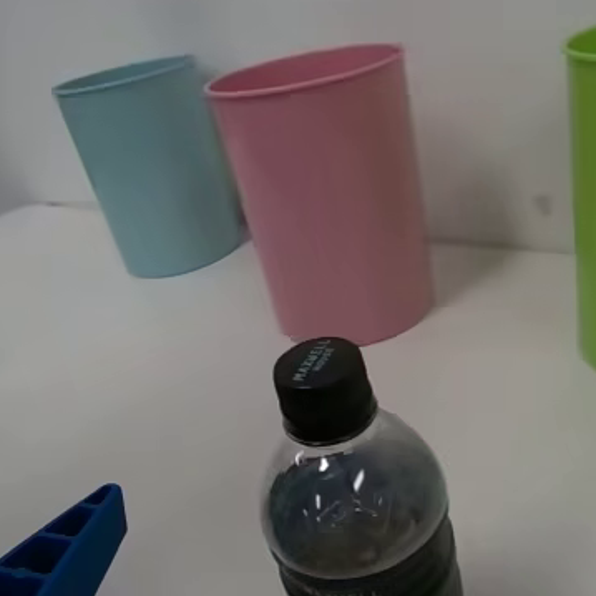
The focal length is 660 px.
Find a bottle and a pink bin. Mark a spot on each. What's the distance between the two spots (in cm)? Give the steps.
Bottle: at (362, 553), depth ≈ 21.2 cm
Pink bin: at (326, 191), depth ≈ 49.6 cm
Offset across the image ≈ 17.2 cm
Depth offset = 49.6 - 21.2 = 28.4 cm
Total distance = sqrt(offset across the image^2 + depth offset^2) = sqrt(17.2^2 + 28.4^2) = 33.2 cm
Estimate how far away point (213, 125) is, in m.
0.755
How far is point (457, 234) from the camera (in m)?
0.708
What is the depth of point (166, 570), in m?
0.381
